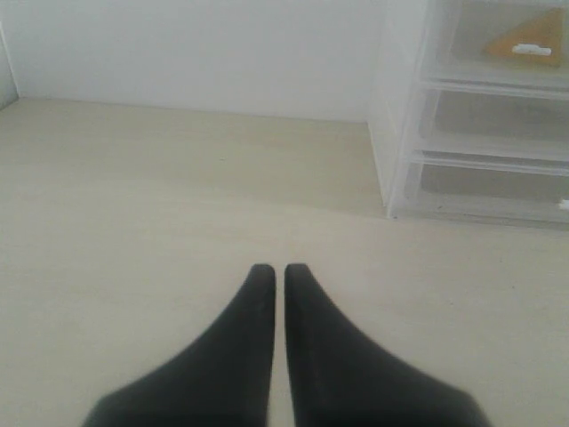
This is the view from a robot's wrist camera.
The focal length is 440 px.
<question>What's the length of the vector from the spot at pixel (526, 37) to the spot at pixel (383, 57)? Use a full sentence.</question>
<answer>The spot at pixel (383, 57) lies at a distance from the spot at pixel (526, 37) of about 192 mm.</answer>
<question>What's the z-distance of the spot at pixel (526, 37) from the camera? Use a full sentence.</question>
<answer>The spot at pixel (526, 37) sits 397 mm from the camera.</answer>
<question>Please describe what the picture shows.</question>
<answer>The picture shows two dark gripper fingers above a bare, pale surface, with a plain white wall behind it and a white tiered unit on the right that has an orange-brown item at its top.</answer>
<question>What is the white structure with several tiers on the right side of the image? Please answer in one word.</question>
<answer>Shelf</answer>
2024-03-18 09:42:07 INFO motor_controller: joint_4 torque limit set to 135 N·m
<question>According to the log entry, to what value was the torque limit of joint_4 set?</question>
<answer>135 N·m</answer>
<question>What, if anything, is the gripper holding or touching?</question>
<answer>The gripper is not holding or touching any object.</answer>
